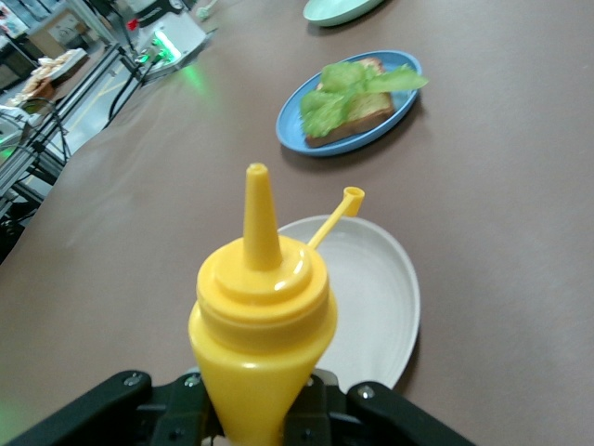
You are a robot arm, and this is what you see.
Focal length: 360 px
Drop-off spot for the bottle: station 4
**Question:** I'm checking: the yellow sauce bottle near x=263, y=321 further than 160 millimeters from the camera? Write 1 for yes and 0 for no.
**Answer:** 0

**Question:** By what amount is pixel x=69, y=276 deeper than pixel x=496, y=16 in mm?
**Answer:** 97 millimeters

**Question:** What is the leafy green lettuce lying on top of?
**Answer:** A slice of bread

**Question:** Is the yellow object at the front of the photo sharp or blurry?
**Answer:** Sharp

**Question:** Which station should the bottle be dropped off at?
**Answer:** Station 4

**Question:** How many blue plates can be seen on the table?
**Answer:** One blue plate

